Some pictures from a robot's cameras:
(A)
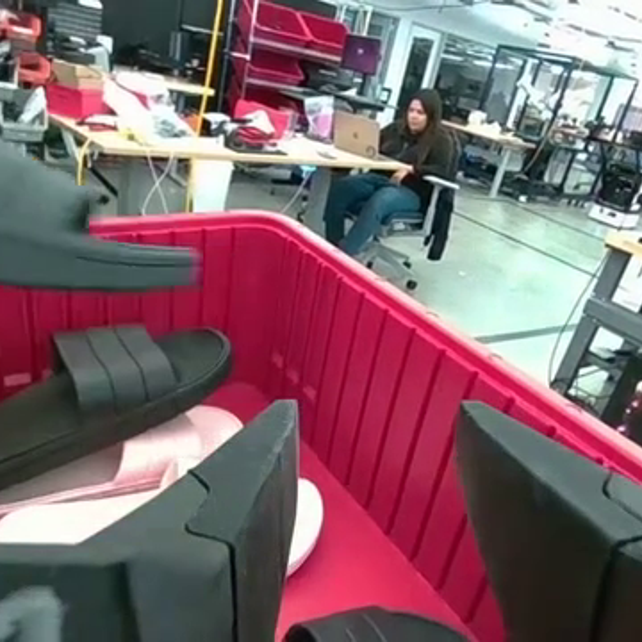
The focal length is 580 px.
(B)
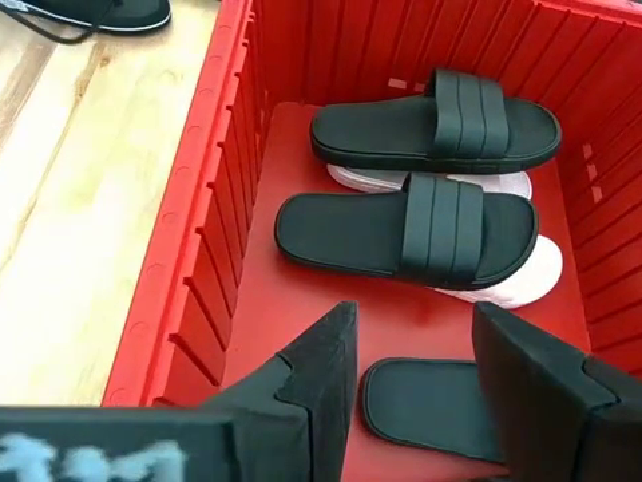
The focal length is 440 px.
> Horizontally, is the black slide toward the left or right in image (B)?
Right.
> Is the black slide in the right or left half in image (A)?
Left.
